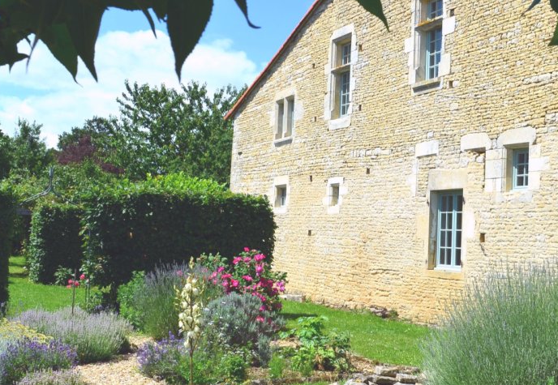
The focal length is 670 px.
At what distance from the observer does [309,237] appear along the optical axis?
15.3 metres

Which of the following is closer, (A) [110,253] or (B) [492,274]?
(B) [492,274]

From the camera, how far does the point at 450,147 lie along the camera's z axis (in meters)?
11.3

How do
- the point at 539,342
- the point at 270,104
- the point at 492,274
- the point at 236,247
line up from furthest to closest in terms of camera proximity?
the point at 270,104, the point at 236,247, the point at 492,274, the point at 539,342

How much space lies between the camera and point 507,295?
503cm

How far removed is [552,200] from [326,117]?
6539 mm

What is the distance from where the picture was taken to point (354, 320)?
11.8 metres

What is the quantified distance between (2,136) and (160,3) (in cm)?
3464

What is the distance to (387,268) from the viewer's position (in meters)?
12.6

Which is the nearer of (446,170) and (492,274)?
(492,274)

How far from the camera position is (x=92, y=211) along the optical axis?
450 inches

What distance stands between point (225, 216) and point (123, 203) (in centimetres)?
190

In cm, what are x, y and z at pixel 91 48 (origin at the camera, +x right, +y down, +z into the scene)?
(-18, -14, 66)

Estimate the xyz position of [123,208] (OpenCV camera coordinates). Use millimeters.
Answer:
(-2593, 280, 11415)

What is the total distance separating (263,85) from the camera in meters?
18.0

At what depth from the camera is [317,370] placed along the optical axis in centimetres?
752

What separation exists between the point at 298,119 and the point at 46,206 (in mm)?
7295

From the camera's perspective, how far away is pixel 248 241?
12.6 metres

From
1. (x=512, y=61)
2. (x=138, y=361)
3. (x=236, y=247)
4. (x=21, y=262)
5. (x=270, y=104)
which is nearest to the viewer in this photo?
(x=138, y=361)

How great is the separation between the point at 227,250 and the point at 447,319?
24.0ft

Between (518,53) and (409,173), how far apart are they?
10.0 feet

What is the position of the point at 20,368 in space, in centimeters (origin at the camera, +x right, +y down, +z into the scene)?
(-264, 181, 700)

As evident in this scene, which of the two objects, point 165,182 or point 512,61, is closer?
point 512,61
